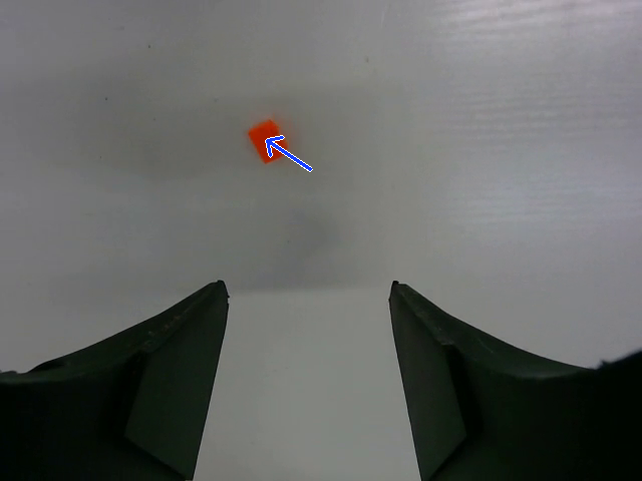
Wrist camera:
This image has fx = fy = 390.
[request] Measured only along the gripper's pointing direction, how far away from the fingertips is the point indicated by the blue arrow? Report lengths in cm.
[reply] 6.3 cm.
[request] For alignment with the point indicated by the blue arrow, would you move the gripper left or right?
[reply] Left.
